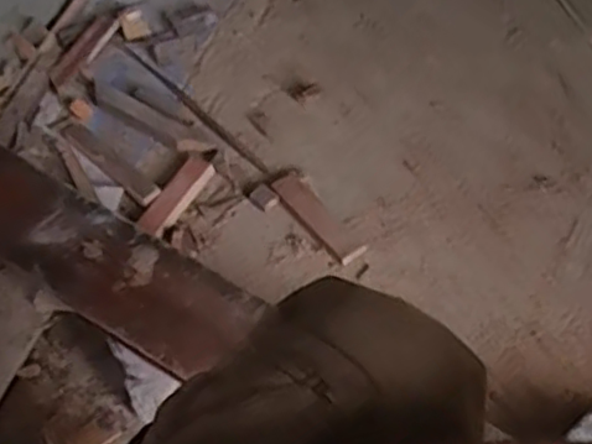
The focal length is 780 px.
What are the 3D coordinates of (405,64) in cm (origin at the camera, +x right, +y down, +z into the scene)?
(16.2, -23.3, 114.4)

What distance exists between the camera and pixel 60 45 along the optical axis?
1.158 meters

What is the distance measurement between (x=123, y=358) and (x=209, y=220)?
0.782 ft

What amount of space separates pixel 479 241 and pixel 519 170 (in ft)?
0.429

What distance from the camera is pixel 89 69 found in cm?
112.2

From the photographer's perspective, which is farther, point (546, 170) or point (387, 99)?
point (387, 99)

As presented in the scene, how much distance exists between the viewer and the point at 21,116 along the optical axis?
3.524 feet

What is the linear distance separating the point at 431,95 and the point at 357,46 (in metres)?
0.151

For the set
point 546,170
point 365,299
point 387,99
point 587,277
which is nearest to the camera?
point 365,299

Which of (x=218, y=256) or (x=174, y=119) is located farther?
(x=174, y=119)

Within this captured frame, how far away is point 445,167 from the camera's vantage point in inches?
39.64

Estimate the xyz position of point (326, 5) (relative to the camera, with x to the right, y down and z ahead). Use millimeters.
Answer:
(48, -345, 1232)

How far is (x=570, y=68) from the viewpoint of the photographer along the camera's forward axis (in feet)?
3.662

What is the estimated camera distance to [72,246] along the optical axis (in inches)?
33.70

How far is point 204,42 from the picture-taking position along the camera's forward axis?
3.851 ft

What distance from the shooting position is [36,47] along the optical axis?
3.754ft

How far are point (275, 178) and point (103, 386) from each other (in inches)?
13.20

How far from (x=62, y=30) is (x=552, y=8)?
29.72 inches

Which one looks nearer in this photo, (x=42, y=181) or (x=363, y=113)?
(x=42, y=181)

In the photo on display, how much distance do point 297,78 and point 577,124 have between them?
39.8cm

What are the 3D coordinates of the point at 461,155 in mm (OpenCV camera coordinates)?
(218, -88, 1019)

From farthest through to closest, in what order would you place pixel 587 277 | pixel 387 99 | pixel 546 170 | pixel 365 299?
pixel 387 99 → pixel 546 170 → pixel 587 277 → pixel 365 299

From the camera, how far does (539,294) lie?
875mm
